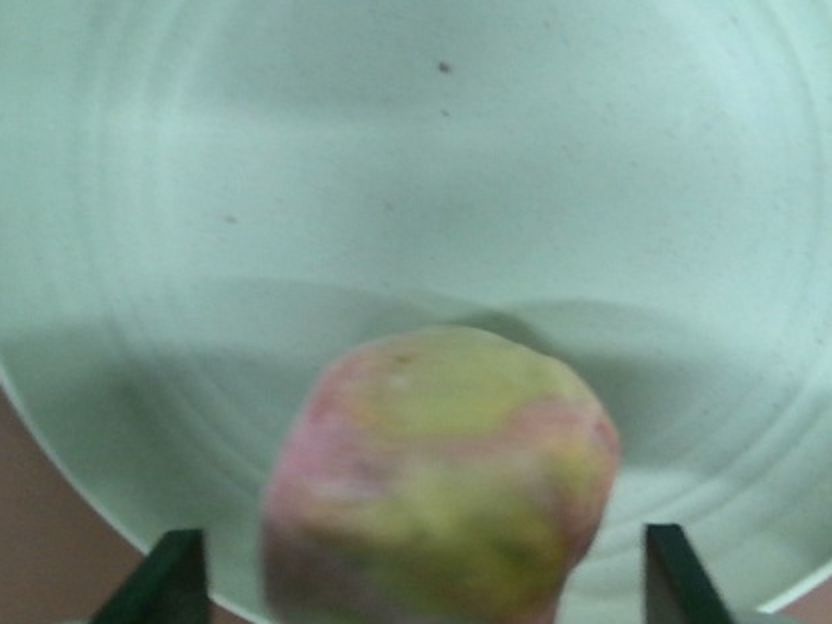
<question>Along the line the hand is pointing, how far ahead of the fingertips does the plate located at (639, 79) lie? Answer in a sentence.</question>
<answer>I'd say 1.1 centimetres.</answer>
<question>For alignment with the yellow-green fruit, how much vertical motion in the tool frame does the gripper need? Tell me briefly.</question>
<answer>About 2.5 centimetres up.</answer>
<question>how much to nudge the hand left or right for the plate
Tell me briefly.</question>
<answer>For the plate: 4.5 centimetres to the right.</answer>
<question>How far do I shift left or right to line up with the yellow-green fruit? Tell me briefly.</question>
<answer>Approximately 0.4 centimetres to the right.</answer>
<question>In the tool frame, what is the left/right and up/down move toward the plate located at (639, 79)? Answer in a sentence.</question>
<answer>Move the gripper 4.5 centimetres to the right and 9.8 centimetres up.</answer>
